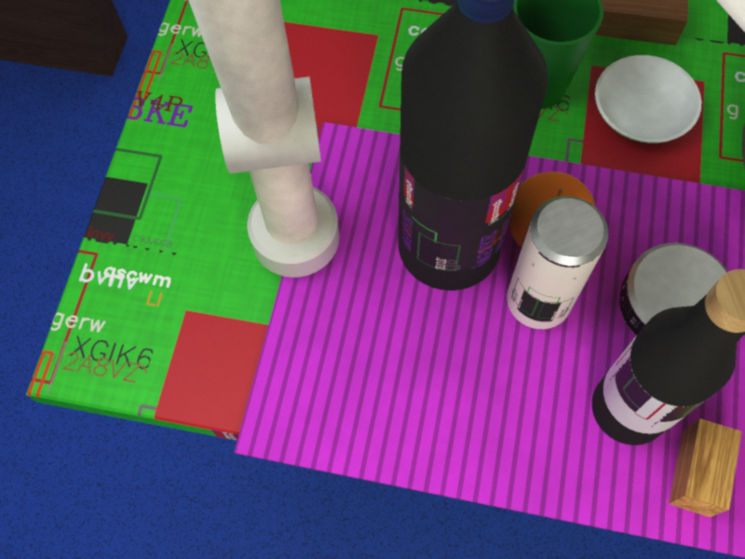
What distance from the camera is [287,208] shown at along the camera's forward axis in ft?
2.047

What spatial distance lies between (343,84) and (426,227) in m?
0.240

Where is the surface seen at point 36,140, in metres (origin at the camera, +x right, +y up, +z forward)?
(-0.728, 0.302, 1.816)

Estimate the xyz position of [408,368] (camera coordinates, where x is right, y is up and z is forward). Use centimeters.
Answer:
(2.9, -7.1, 67.3)

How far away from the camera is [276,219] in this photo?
64.2cm

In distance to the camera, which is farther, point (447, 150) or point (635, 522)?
point (635, 522)

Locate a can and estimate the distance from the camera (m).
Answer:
(556, 261), 0.565 m

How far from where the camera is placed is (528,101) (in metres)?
0.484

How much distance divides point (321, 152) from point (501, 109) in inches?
11.93

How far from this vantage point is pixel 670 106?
2.511 feet

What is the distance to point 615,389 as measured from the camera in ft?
1.939

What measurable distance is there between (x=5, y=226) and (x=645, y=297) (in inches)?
57.40

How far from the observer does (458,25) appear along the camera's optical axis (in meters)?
0.452

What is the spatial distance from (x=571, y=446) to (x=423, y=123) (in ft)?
0.963

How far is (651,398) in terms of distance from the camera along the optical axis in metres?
0.544

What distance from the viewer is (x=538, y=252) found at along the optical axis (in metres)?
0.572

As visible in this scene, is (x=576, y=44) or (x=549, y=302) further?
(x=576, y=44)

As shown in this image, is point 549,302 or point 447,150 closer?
point 447,150

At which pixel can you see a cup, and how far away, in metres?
[561, 28], 0.744 metres
